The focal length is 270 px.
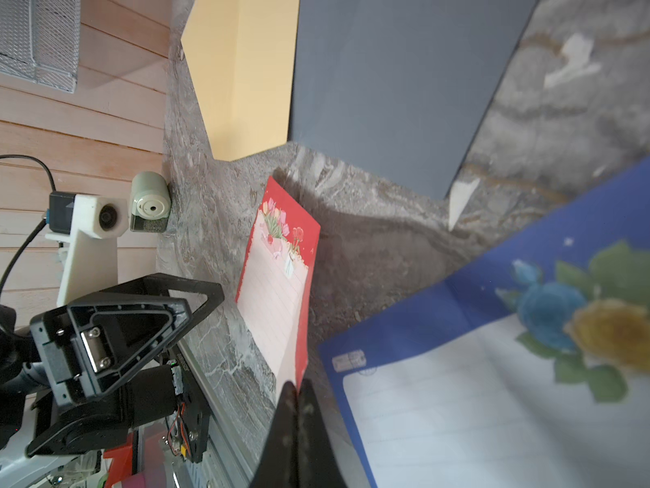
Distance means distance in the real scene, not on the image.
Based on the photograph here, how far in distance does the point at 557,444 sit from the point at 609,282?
0.168 ft

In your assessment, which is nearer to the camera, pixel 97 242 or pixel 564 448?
pixel 564 448

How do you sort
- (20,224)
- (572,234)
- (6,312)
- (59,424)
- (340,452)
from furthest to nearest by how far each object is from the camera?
1. (20,224)
2. (59,424)
3. (6,312)
4. (340,452)
5. (572,234)

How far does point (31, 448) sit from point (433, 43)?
1.423 ft

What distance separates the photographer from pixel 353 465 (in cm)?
15.2

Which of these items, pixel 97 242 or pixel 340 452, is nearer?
pixel 340 452

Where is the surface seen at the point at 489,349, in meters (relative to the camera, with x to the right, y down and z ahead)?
(0.060, 0.036, 0.107)

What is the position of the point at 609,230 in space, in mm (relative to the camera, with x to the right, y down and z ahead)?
(72, -3, 77)

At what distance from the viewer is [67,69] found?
14.97 inches

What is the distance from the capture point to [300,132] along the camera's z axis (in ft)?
0.619

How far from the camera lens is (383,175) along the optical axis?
0.139 m

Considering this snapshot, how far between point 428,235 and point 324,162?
80 mm

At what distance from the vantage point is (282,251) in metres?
0.194

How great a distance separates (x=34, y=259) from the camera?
1.465 feet

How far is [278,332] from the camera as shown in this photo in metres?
0.198

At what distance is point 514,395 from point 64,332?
246 mm

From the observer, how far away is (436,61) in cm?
12.0
